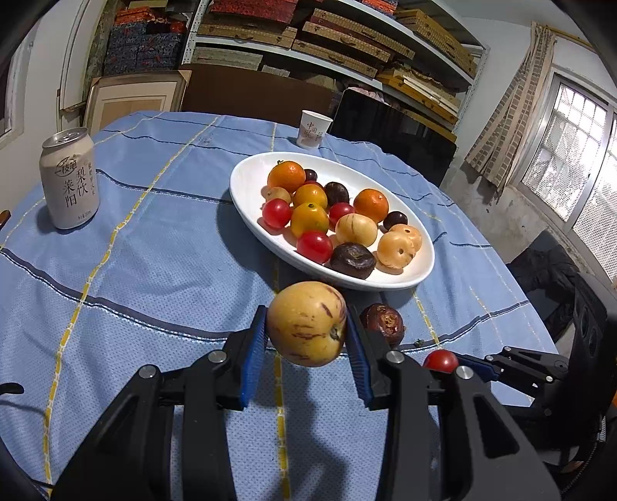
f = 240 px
Distance of the yellow streaked fruit near column 307, row 323 from camera < 5.5cm? (Use 'skip' if it's out of view.)
Answer:
no
Find the white plate. Give the pixel, then the depth in cm. (Use 'skip' if it's out of view.)
Answer:
column 247, row 181, 25.5cm
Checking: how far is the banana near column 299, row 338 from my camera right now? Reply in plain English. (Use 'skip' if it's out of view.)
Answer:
skip
